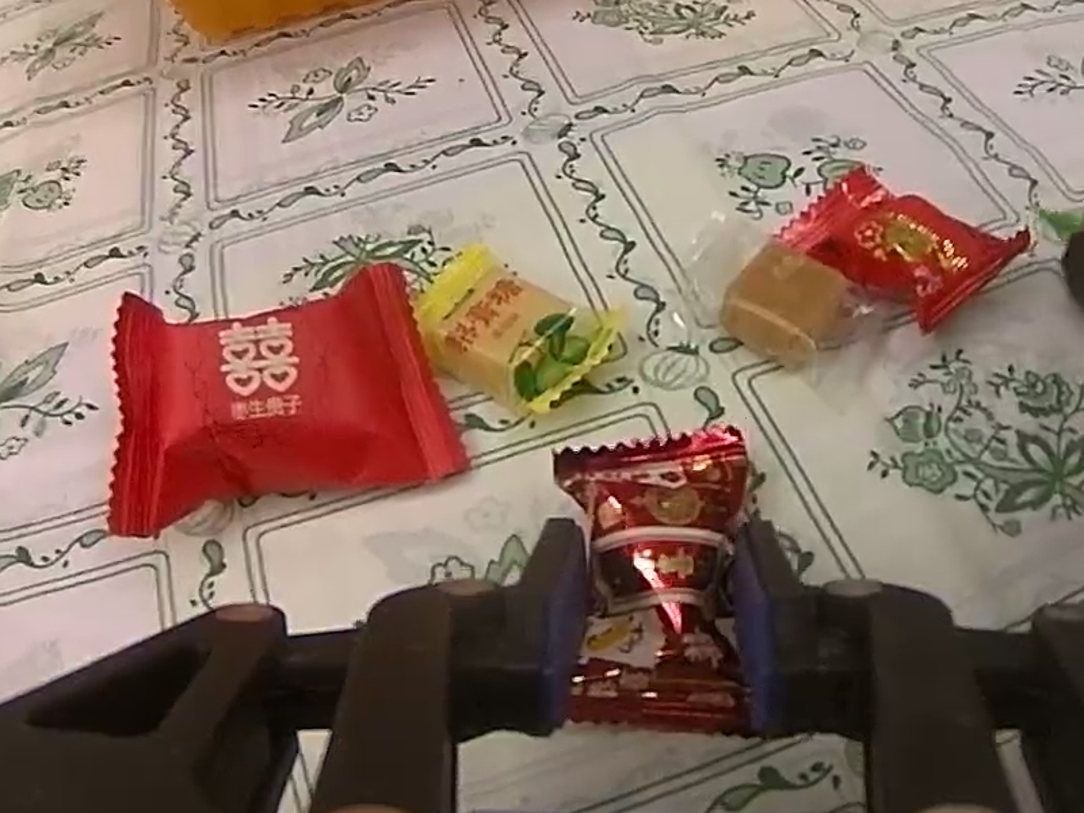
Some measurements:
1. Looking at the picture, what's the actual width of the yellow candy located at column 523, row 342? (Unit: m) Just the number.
0.025
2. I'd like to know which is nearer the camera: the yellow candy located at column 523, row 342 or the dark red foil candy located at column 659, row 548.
dark red foil candy
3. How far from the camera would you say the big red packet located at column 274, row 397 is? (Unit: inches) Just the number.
6.7
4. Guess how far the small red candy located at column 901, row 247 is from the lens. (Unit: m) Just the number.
0.201
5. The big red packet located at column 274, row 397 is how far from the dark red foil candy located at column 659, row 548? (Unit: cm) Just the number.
7.4
